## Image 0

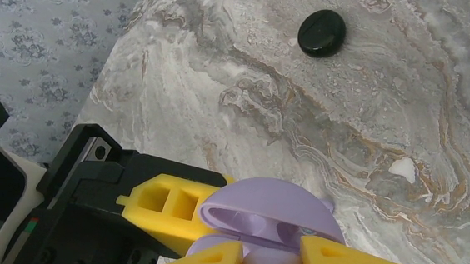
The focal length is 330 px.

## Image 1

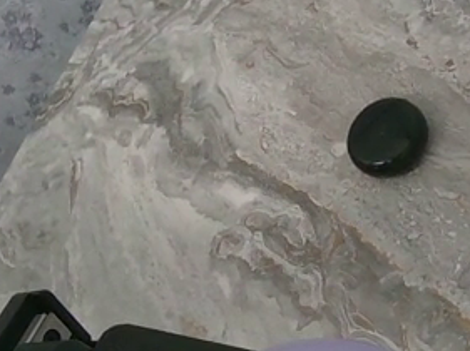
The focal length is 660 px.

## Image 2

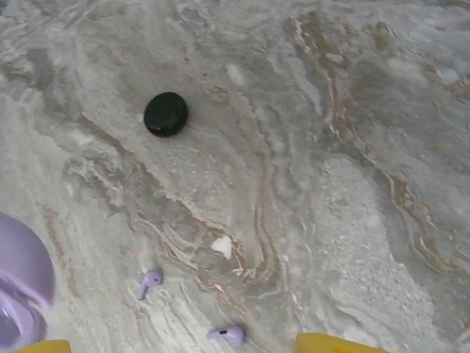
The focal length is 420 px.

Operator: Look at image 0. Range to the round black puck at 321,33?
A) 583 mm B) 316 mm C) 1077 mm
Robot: B
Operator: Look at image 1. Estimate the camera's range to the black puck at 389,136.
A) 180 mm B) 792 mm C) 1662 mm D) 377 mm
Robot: D
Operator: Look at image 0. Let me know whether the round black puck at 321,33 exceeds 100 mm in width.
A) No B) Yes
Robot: A
